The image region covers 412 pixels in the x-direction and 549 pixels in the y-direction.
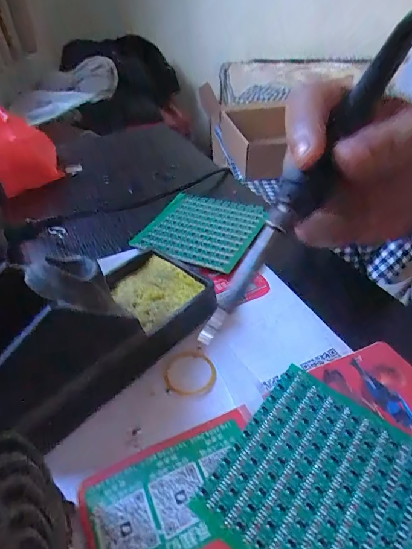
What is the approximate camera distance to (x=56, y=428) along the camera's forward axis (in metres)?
0.192

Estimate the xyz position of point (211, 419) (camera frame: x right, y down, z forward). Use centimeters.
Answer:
(0.3, 8.0, 19.6)

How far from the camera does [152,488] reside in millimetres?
167

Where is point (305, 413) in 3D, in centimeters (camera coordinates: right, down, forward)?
(5.4, 7.5, 19.1)

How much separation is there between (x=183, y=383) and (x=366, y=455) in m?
0.104

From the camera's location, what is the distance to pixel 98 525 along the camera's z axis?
6.25 inches

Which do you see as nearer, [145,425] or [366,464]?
[366,464]

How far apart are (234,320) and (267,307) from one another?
2.9 centimetres

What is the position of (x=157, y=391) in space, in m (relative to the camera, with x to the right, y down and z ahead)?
(-0.029, 0.071, 0.213)

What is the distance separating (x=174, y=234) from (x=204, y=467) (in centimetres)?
20.1

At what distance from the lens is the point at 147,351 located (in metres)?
0.219

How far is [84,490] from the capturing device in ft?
0.553

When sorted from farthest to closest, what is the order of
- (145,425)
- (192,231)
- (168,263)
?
(192,231) > (168,263) > (145,425)

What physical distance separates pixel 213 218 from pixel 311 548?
0.863 feet

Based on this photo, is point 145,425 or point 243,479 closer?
point 243,479

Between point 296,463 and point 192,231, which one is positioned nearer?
point 296,463

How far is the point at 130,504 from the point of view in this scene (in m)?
0.163

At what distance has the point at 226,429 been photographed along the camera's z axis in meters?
0.190

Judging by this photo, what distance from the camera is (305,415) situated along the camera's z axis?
19.0 cm

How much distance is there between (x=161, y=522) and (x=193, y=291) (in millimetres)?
137

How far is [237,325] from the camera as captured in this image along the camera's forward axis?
0.255m

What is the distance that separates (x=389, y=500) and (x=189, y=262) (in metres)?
0.198

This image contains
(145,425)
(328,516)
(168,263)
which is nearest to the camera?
(328,516)
